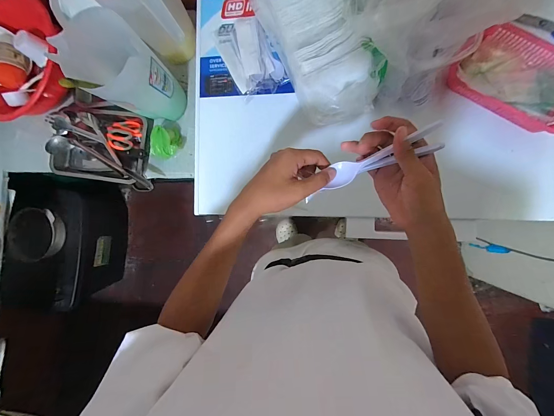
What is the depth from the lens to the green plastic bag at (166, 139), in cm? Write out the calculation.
Opposite edges: (164, 126), (164, 159)
Physical size across the view ~ 9.4 cm
Size in the image = 159 - 126 = 33 px
Focal length ~ 260 px
Distance = focal length * physical size / size in the image = 260 * 9.4 / 33 = 74.1 cm
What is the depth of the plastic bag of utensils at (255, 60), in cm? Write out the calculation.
Opposite edges: (234, 21), (273, 92)
Physical size across the view ~ 17.9 cm
Size in the image = sqrt((273 - 234)**2 + (92 - 21)**2) = 81 px
Distance = focal length * physical size / size in the image = 260 * 17.9 / 81 = 57.5 cm
